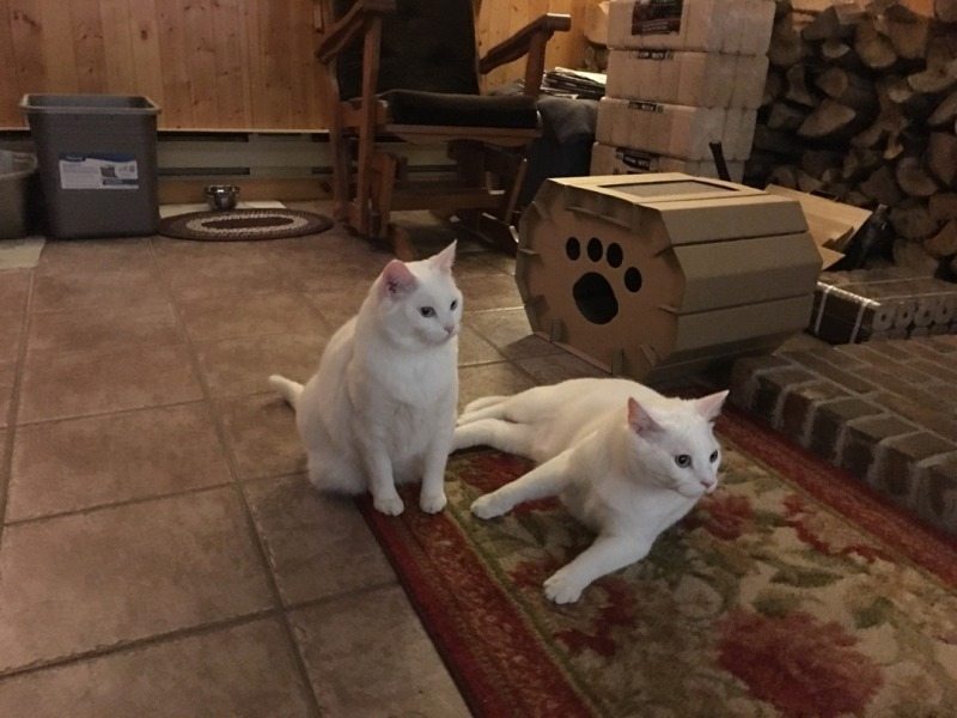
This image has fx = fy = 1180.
larger camera distance the cardboard cat house or the dark seat cushion at (462, 109) - the dark seat cushion
width (the gray plastic storage bin at (96, 163)) - 41 cm
the paw print cutout width - 15 cm
width across the cardboard cat house - 41 cm
longest side of the cardboard cat house - 61 cm
viewer distance to the gray plastic storage bin at (96, 163) - 319 cm
